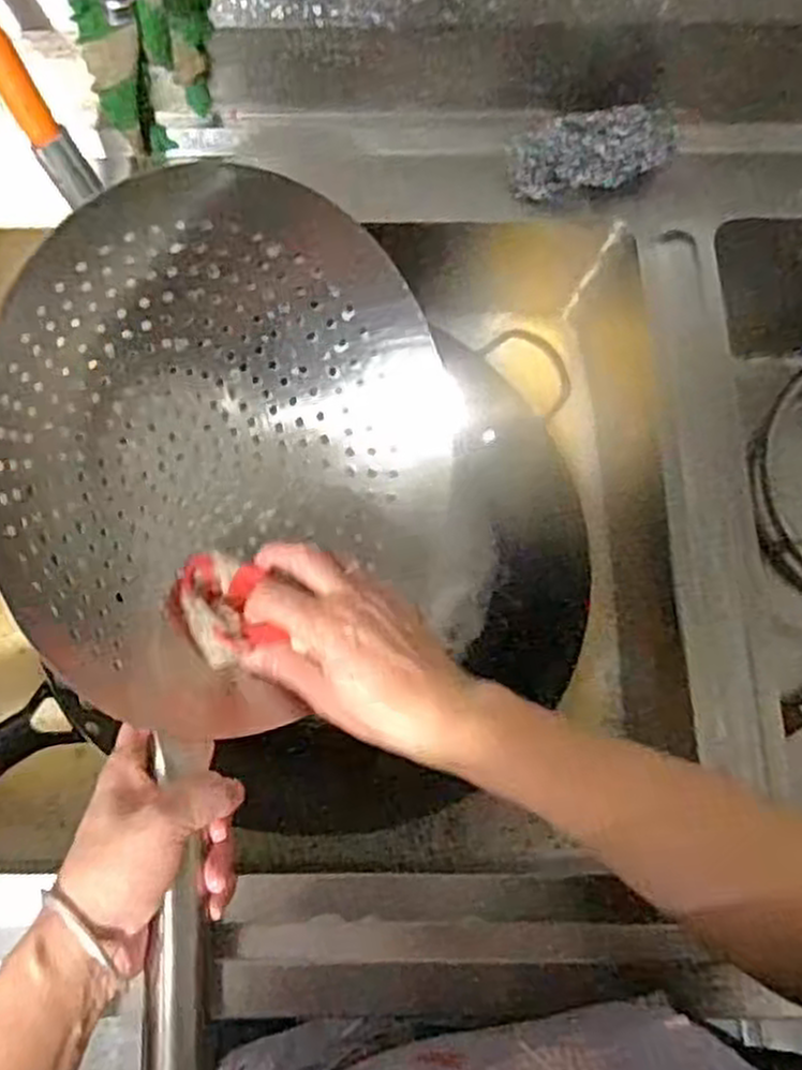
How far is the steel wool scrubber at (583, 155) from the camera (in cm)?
55.6
